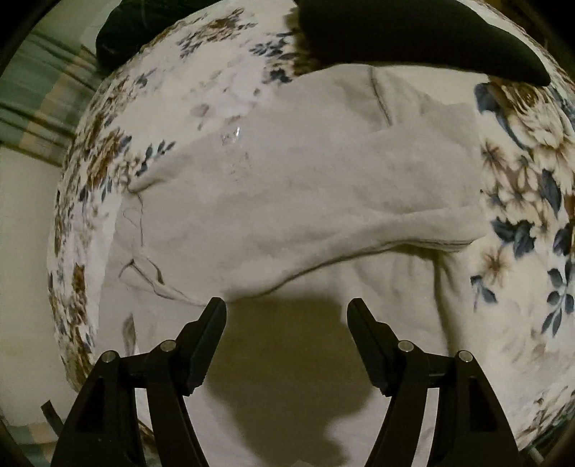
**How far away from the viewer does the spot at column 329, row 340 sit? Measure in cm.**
approx. 15.3 centimeters

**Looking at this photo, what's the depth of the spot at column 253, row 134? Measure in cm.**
approx. 20.3 centimeters

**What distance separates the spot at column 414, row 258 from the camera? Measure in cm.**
approx. 14.0 centimeters

